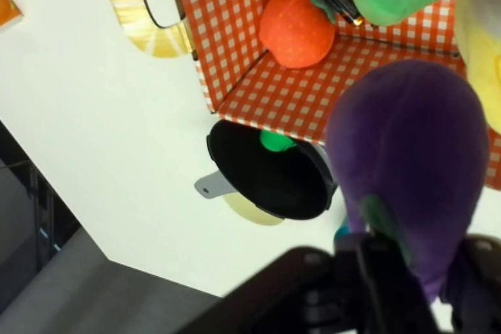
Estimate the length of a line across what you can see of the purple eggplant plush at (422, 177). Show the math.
Actual span: about 5.1 cm
Edge pixels: (325, 138), (478, 200)
Apparent span = sqrt((478 - 325)^2 + (200 - 138)^2) = 165 px
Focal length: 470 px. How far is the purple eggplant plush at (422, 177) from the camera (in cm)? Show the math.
Depth = focal length * actual span / apparent span = 470 * 5.1 / 165 = 14.5 cm
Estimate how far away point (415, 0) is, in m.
0.261
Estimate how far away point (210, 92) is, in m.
0.335
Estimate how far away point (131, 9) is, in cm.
29.3
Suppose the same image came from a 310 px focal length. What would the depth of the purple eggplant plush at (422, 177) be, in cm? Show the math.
Depth = focal length * actual span / apparent span = 310 * 5.1 / 165 = 9.6 cm
